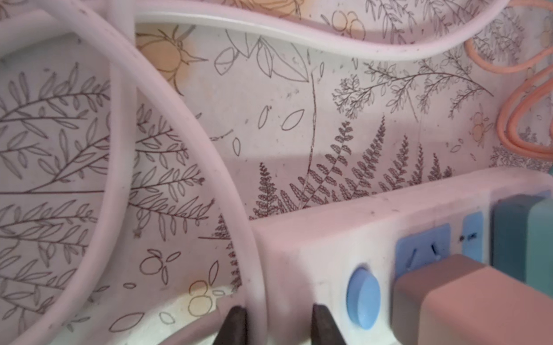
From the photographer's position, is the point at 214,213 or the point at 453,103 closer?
the point at 214,213

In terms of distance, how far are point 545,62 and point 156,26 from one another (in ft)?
0.846

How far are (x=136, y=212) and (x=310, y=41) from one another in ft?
0.284

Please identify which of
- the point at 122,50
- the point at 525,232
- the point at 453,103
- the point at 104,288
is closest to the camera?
the point at 122,50

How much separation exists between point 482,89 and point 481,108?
0.011 meters

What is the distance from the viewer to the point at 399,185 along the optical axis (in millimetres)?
155

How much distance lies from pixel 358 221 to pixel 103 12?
0.341 ft

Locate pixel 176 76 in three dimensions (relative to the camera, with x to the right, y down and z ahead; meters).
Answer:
(-0.034, -0.031, 0.101)

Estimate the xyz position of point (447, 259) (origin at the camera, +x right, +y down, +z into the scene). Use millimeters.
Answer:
(71, 34, 126)

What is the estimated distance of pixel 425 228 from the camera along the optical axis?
124 mm

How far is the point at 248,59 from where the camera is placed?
111 millimetres

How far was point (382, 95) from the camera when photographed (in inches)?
5.61

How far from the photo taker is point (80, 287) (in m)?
0.093

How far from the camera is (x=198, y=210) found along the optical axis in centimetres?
11.0

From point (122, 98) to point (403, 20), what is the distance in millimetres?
131

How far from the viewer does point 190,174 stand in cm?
10.8

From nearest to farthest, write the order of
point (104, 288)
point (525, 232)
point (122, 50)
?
point (122, 50) → point (104, 288) → point (525, 232)

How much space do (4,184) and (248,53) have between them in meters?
0.084

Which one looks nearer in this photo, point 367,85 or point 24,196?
point 24,196

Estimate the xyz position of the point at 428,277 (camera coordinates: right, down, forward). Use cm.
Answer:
(5.8, 3.7, 11.6)

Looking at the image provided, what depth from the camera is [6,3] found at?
79 millimetres

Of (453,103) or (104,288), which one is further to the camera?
(453,103)

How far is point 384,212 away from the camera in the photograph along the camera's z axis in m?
0.121
